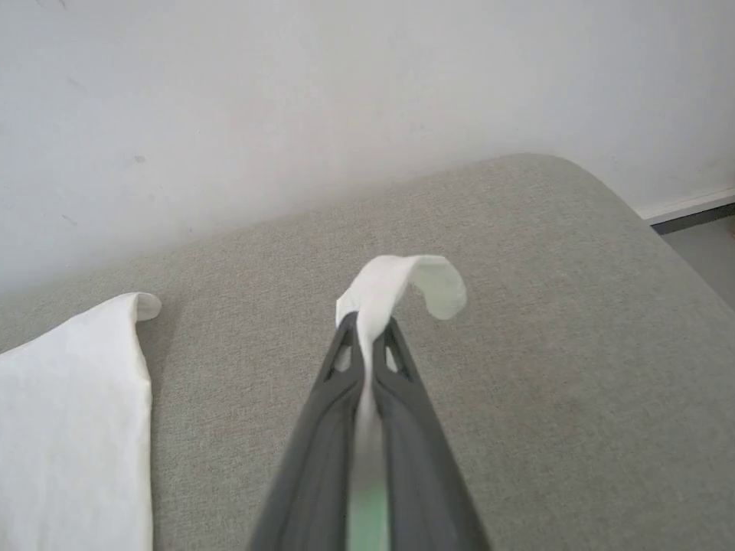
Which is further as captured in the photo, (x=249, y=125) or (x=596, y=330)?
(x=249, y=125)

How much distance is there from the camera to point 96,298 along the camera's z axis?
1.123 feet

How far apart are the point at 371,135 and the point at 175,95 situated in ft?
0.677

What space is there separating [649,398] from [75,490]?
1.123 feet

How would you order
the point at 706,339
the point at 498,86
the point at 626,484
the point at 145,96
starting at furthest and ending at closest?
the point at 498,86 > the point at 145,96 > the point at 706,339 > the point at 626,484

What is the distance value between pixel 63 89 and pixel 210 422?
337mm

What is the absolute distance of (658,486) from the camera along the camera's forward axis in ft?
0.611

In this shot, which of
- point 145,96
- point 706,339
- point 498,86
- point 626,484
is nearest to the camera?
point 626,484

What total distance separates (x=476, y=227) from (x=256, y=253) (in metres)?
0.196

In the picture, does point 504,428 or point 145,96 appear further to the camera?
point 145,96

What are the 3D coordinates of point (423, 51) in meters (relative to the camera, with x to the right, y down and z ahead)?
(0.056, -0.225, 0.375)

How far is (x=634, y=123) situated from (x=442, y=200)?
1.133 ft

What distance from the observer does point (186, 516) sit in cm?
20.5

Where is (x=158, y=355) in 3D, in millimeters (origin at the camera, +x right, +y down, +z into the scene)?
(-155, 59, 279)

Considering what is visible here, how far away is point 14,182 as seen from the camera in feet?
1.305

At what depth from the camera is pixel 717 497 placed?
0.588 ft

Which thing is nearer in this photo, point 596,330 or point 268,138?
point 596,330

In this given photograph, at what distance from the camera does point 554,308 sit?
10.25 inches

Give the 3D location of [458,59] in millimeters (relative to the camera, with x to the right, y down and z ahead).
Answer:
(94, -224, 387)

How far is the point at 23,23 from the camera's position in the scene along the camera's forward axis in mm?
292

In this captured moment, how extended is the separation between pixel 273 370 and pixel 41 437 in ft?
0.528

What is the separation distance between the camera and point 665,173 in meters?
0.585

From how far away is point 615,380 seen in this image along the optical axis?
22.4 centimetres
